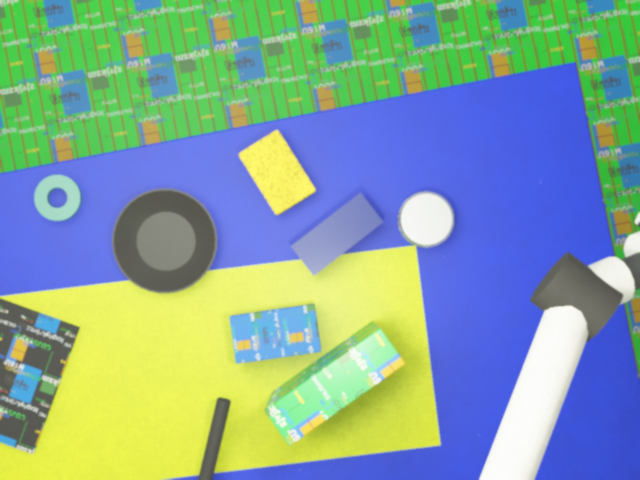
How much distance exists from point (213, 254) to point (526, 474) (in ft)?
2.133

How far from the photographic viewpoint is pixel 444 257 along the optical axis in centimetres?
210.7

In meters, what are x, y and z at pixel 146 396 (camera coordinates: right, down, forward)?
(-0.268, 0.242, 2.101)

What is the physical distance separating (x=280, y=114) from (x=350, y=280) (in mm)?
936

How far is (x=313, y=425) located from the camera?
1804 millimetres

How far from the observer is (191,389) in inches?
82.73

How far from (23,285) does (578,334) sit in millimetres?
879

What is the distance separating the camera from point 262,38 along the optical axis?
2973 millimetres

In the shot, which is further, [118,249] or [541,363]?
[118,249]

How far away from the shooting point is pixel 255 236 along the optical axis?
6.915ft

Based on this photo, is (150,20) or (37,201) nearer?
(37,201)

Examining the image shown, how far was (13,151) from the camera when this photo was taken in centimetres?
296.7

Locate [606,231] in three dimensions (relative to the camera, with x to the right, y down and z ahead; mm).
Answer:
(444, -13, 2108)

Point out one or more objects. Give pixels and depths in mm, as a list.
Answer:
- block [337,234]: 2057 mm
- box [332,382]: 1805 mm

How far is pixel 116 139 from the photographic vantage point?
2.967 metres

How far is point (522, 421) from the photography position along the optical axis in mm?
1673

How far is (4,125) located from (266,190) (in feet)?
3.589

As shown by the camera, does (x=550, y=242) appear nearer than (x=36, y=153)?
Yes
